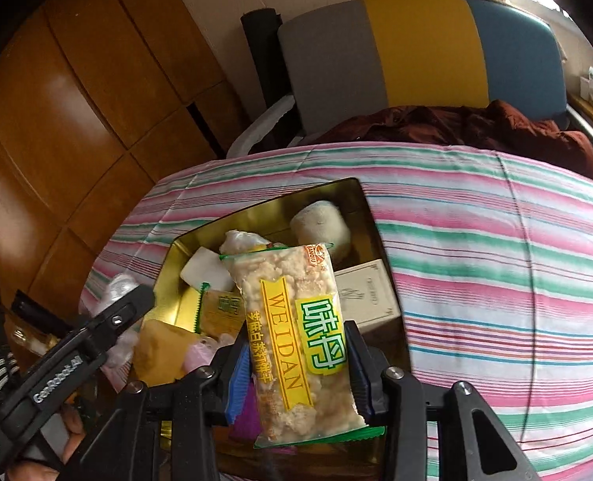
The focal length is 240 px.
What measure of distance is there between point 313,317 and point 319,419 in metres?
0.046

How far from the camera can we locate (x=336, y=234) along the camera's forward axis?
0.205 metres

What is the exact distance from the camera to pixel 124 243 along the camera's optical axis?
48.2cm

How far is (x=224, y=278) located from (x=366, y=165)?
0.231 metres

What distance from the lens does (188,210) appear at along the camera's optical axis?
418 mm

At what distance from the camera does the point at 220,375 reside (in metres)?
0.072

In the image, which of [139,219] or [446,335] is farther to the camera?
[139,219]

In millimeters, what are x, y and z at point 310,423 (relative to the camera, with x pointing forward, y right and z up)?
(81, 6, -77)

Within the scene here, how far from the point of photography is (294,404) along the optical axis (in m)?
0.084

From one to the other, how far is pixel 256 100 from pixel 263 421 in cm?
103.3

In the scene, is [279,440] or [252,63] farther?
[252,63]

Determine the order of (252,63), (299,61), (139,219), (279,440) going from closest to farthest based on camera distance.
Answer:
(279,440) < (139,219) < (299,61) < (252,63)

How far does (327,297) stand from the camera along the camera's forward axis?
105mm

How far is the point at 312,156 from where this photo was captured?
1.207 ft

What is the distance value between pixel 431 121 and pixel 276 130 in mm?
415

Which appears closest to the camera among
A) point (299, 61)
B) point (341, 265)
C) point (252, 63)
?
point (341, 265)

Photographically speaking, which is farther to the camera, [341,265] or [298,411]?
[341,265]

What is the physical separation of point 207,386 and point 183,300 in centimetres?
23.5

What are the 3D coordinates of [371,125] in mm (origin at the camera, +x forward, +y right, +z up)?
(462, 159, 251)

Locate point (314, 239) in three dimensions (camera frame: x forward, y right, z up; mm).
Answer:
(208, 15, 1)

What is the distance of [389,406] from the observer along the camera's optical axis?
5.9 centimetres

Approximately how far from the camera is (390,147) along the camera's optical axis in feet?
1.041

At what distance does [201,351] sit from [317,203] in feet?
0.549
